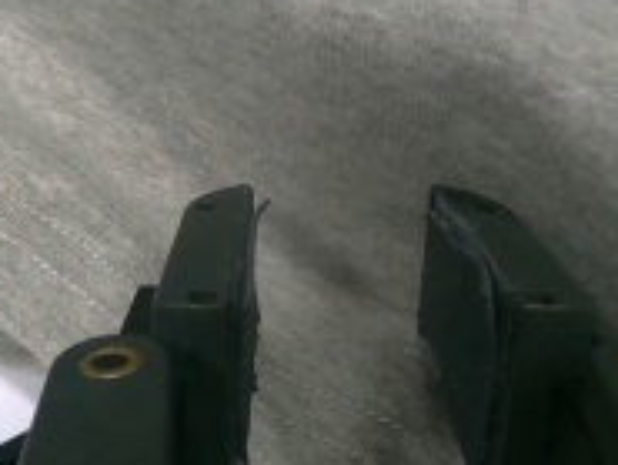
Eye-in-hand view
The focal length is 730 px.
(1) Depth to the surface at (x=559, y=322), please. Use a full sentence.
Solution: The distance between the camera and the surface at (x=559, y=322) comes out to 7.3 centimetres.
(2) The cloth seen at (x=329, y=78) vs the surface at (x=569, y=409), which is nearer the lens? Use a full sentence.
Solution: Between the cloth seen at (x=329, y=78) and the surface at (x=569, y=409), the one that comes first in depth is the surface at (x=569, y=409).
(3) Looking at this photo, what's the depth of the surface at (x=85, y=65)? Use a full sentence.
Solution: The surface at (x=85, y=65) has a depth from the camera of 12.3 centimetres.
(4) what is distance between the cloth seen at (x=329, y=78) and the surface at (x=312, y=88)
Use a full sentence.
Solution: distance from the cloth seen at (x=329, y=78) to the surface at (x=312, y=88) is roughly 0.3 centimetres
